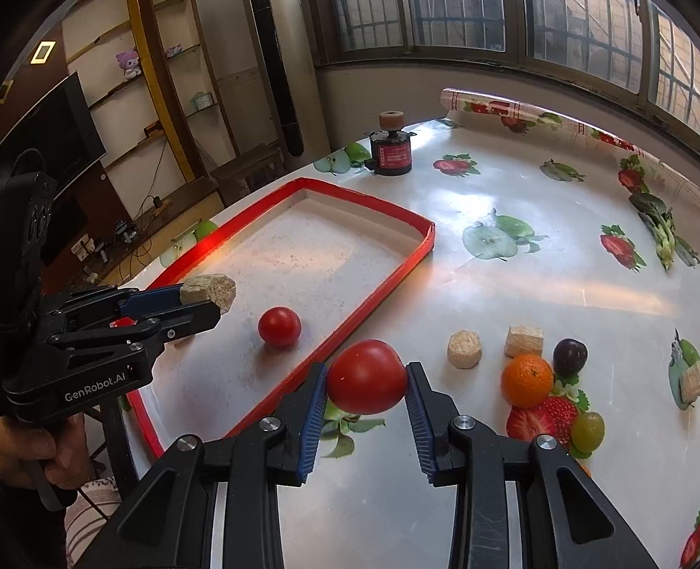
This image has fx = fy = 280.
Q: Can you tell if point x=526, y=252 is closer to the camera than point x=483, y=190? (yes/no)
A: Yes.
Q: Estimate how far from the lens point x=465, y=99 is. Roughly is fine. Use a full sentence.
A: As far as I can tell, point x=465, y=99 is 0.42 m from the camera.
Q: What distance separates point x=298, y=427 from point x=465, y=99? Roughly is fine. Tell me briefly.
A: The straight-line distance between point x=298, y=427 and point x=465, y=99 is 0.58 m.
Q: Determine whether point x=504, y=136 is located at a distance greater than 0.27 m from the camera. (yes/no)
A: Yes.
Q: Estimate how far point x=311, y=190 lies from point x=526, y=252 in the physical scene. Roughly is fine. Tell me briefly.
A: The distance separating point x=526, y=252 and point x=311, y=190 is roughly 0.27 m.
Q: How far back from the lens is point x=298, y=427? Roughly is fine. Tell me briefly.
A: The depth of point x=298, y=427 is 0.07 m.
